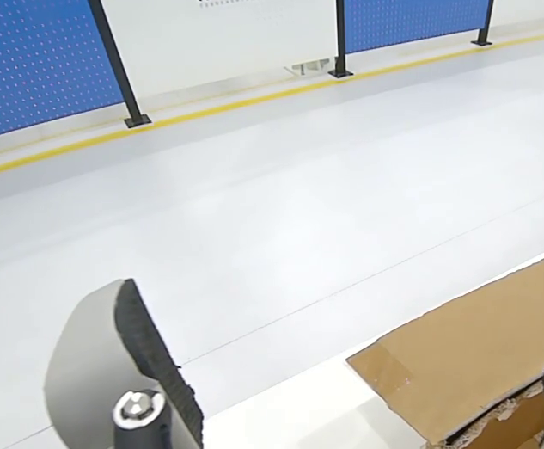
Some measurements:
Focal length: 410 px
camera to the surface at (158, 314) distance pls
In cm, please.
Approximately 149.7 centimeters.
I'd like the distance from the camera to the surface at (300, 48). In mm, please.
Approximately 2889 millimeters.
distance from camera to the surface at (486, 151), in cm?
Approximately 210.6 centimeters.
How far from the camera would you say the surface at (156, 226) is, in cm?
Approximately 189.9 centimeters.
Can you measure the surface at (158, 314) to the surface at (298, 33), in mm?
Approximately 2108 millimeters.
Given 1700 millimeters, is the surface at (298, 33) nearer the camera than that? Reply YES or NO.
NO.
